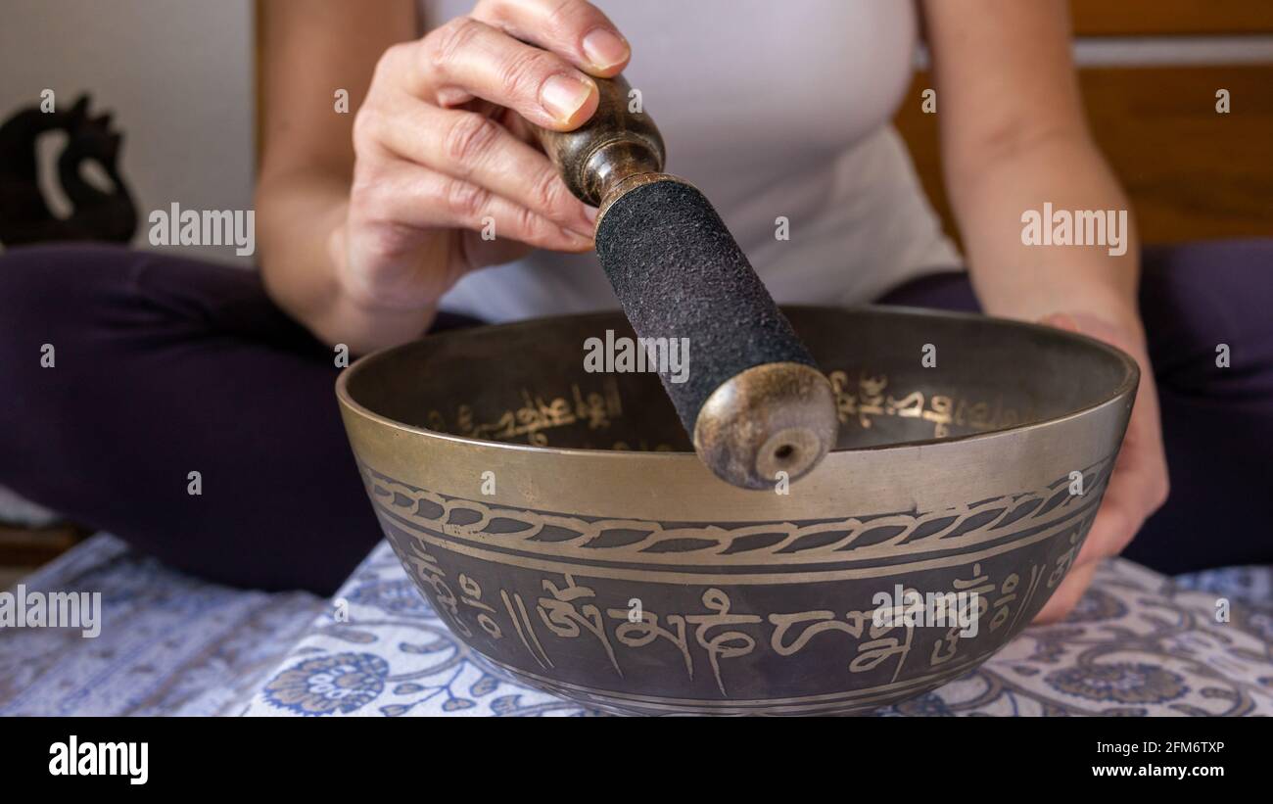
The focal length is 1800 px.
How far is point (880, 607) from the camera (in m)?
0.499
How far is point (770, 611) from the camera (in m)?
0.494
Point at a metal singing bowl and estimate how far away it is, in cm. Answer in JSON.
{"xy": [726, 562], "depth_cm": 48.9}
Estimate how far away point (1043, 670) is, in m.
0.620
